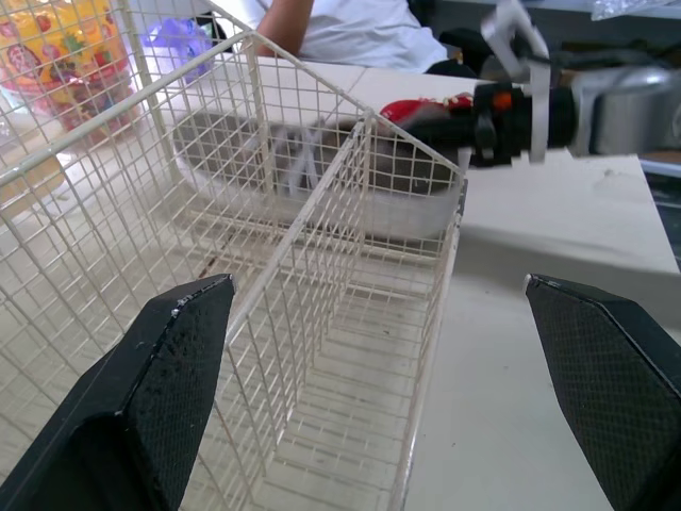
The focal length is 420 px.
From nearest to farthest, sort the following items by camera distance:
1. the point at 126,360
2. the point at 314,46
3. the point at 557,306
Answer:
the point at 126,360 → the point at 557,306 → the point at 314,46

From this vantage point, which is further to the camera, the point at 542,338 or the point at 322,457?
the point at 322,457

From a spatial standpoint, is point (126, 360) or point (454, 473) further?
point (454, 473)

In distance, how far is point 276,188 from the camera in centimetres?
35.8

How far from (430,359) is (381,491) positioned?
0.320 feet

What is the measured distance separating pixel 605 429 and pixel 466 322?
22.0 cm

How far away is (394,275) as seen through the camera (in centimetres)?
32.5

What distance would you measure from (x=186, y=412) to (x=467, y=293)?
0.854 feet

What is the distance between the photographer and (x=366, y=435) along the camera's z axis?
0.23m

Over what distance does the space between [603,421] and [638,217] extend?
0.39m

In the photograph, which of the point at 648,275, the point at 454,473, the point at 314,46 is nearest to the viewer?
the point at 454,473

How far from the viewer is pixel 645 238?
14.19 inches

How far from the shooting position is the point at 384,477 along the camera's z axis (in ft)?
0.70

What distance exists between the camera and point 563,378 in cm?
8.3

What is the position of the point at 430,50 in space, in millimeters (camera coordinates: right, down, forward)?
(224, -510, 1041)

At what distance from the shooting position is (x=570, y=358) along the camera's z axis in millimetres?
81

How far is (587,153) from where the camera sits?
0.957ft

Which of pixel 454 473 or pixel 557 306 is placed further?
pixel 454 473

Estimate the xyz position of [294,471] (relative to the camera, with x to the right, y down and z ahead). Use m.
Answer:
(-0.024, 0.112, 0.217)

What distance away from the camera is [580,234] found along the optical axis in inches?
14.13

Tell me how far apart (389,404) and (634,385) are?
19.4 centimetres

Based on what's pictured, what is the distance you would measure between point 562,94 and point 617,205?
177 millimetres

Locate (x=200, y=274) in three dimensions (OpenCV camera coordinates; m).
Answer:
(-0.105, 0.014, 0.315)
